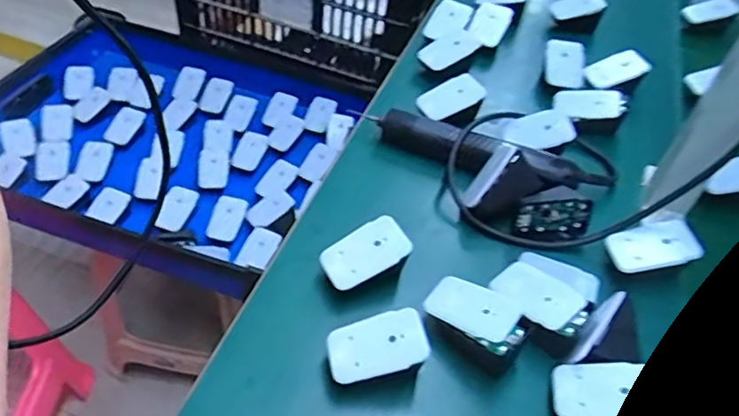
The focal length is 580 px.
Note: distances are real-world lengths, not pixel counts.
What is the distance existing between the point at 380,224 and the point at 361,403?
0.141m

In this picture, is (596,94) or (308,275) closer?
(308,275)

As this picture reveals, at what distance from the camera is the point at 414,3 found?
0.884 metres

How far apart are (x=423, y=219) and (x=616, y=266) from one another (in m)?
0.175

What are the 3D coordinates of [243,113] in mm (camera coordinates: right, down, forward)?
(-220, -164, 1014)

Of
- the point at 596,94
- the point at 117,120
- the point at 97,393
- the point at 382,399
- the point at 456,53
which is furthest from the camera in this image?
the point at 97,393

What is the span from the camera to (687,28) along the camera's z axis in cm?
83.4

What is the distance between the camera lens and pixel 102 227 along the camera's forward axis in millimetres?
758

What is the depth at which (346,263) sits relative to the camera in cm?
46.7

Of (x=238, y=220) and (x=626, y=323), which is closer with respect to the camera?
(x=626, y=323)

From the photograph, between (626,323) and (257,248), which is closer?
(626,323)

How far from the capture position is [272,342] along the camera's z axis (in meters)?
0.454

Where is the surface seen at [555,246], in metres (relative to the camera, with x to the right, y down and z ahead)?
(0.169, 0.035, 0.532)

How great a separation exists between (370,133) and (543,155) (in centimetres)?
17.7

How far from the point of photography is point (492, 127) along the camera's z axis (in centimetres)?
61.0

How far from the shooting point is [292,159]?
950mm

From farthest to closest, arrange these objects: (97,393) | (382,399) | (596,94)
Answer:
(97,393) → (596,94) → (382,399)

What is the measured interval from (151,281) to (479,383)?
1025 mm

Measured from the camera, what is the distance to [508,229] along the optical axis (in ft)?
1.753

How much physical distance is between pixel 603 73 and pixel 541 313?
0.370m

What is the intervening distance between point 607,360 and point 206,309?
103.8cm

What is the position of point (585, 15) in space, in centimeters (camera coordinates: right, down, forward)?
(28.6, -25.6, 77.3)

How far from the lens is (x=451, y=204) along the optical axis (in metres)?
0.547
